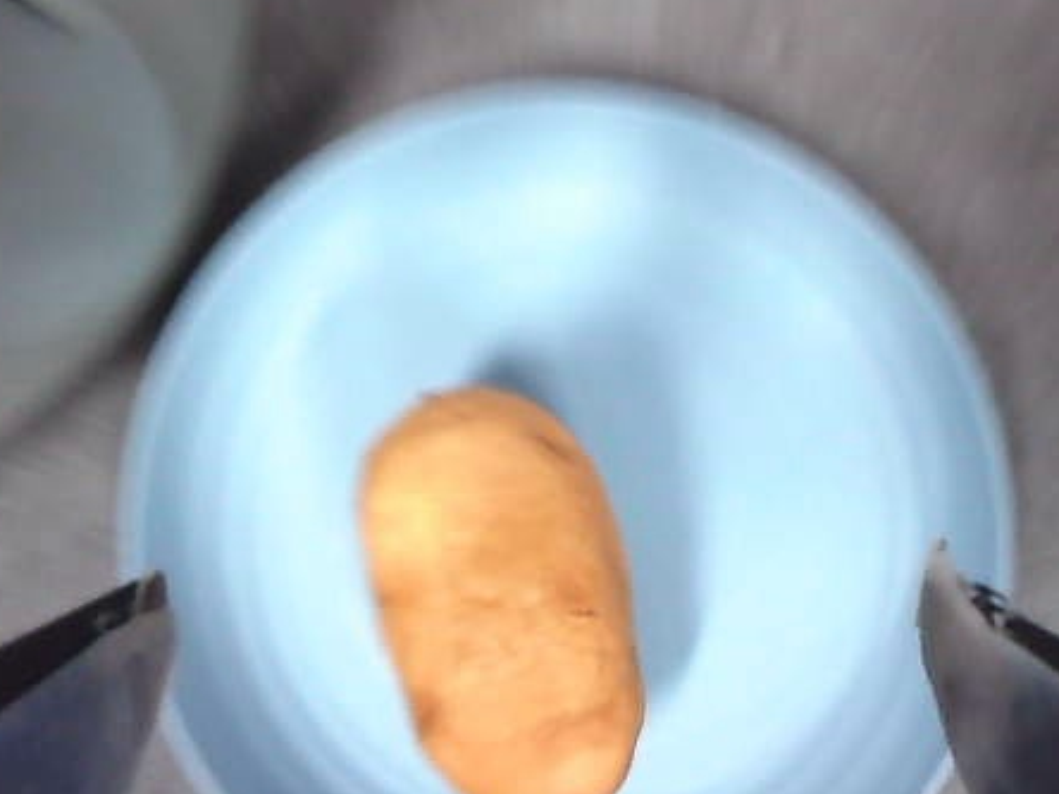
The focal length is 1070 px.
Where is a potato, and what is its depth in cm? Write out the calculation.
Location: (497, 563)
Opposite edges: (384, 632), (626, 577)
Apparent size = √((626 - 384)² + (632 - 577)²) = 248 px
True size ≈ 5.0 cm
Distance = focal length × true size / apparent size = 1070 × 5.0 / 248 = 21.6 cm
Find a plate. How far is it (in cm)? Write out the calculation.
Location: (618, 253)
Opposite edges: (122, 523), (1010, 523)
Apparent size = 1010 - 122 = 888 px
True size ≈ 20.2 cm
Distance = focal length × true size / apparent size = 1070 × 20.2 / 888 = 24.3 cm
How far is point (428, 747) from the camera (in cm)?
22.0
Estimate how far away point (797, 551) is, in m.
0.261
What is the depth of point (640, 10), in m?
0.271
